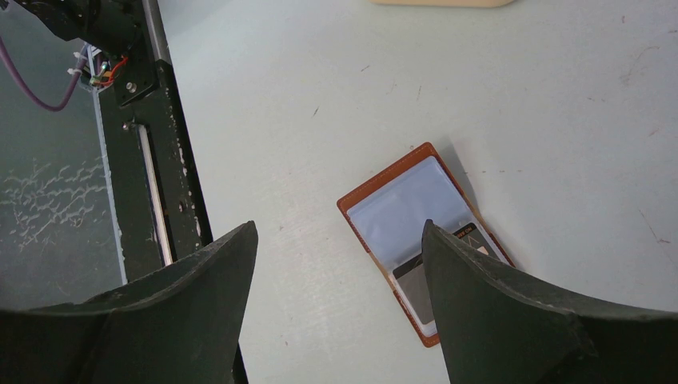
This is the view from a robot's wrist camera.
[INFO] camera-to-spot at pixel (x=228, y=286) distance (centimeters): 11.1
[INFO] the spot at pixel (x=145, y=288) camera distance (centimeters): 8.0
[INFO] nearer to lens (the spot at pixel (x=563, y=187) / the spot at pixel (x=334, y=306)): spot at pixel (x=563, y=187)
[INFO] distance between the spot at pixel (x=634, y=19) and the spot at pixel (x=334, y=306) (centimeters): 37.5
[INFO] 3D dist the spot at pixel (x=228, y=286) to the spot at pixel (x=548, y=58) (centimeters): 34.3
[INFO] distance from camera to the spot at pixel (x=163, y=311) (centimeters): 7.1
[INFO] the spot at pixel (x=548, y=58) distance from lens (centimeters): 31.6
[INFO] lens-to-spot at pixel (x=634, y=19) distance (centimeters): 29.9
